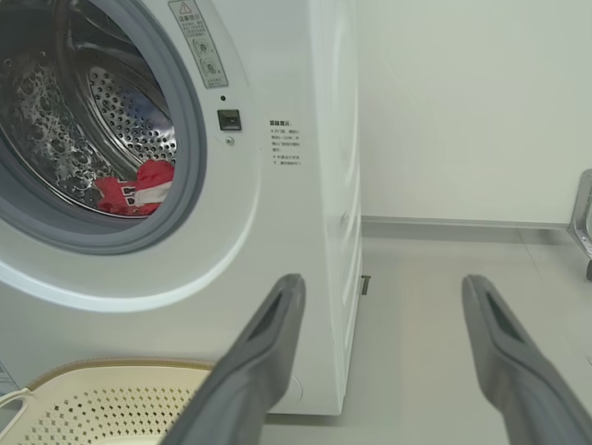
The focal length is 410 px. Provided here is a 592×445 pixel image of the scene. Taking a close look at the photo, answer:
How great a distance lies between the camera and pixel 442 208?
39.88 inches

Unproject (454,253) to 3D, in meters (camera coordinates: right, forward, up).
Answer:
(0.405, 0.992, -0.079)

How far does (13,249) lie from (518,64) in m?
0.93

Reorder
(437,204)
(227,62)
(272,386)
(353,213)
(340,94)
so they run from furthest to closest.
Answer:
(437,204) > (353,213) > (340,94) > (227,62) > (272,386)

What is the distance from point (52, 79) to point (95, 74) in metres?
0.07

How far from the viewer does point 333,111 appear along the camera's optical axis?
0.45m

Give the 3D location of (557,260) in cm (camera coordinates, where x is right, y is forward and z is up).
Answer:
(65.7, 92.4, -9.3)

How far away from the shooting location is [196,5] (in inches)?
14.81

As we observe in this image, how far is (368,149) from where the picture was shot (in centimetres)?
98.7

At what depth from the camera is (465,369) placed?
651 millimetres

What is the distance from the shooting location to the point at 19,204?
20.89 inches

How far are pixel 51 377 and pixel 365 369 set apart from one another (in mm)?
452

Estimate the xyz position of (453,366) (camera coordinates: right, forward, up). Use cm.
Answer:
(27.4, 66.4, -25.3)

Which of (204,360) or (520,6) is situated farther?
(520,6)

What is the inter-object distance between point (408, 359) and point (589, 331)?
1.236 ft

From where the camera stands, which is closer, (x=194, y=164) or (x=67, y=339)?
(x=194, y=164)

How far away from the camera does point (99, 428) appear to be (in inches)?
23.59

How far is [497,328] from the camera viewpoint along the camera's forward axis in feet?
0.25

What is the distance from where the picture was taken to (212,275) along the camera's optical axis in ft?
1.62

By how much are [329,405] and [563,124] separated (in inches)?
30.96

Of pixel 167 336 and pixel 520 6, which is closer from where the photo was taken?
pixel 167 336

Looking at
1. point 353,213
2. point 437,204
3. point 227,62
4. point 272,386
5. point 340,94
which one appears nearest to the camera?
point 272,386

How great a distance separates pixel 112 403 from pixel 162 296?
18.9 centimetres
